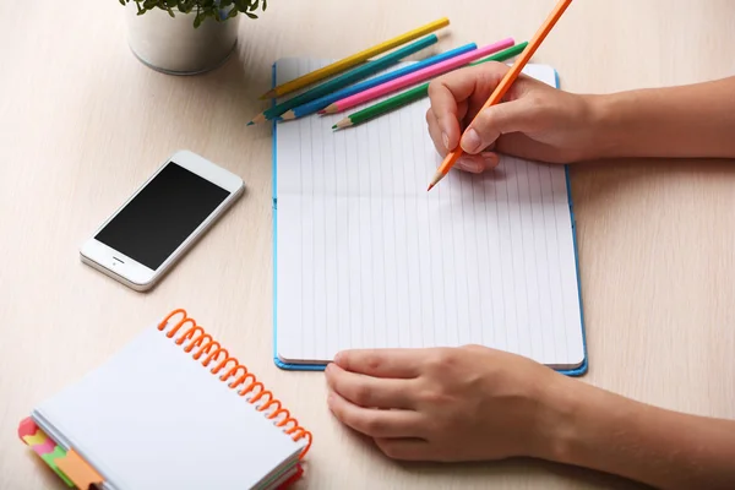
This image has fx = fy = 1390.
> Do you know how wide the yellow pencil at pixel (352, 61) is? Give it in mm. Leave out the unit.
7
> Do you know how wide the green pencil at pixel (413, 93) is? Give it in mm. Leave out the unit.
8
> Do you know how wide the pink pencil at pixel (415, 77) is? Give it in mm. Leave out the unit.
8
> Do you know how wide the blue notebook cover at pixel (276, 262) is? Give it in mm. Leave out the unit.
217
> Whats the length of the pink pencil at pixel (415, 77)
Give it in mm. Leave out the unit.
160
